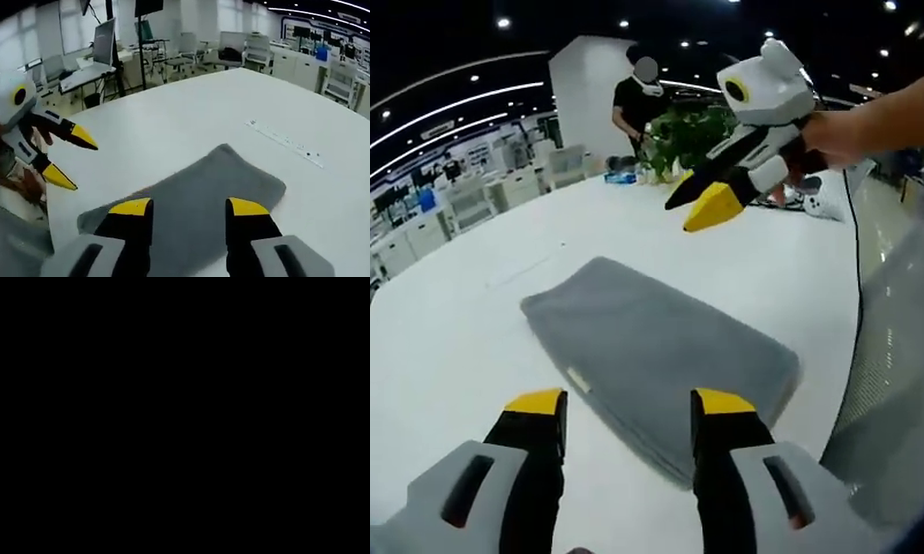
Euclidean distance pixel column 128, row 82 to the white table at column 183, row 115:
2.75 m
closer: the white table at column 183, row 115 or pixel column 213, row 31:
The white table at column 183, row 115
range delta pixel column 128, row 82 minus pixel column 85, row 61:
0.77 m
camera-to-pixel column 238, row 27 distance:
4.58 m
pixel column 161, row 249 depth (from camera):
0.22 m
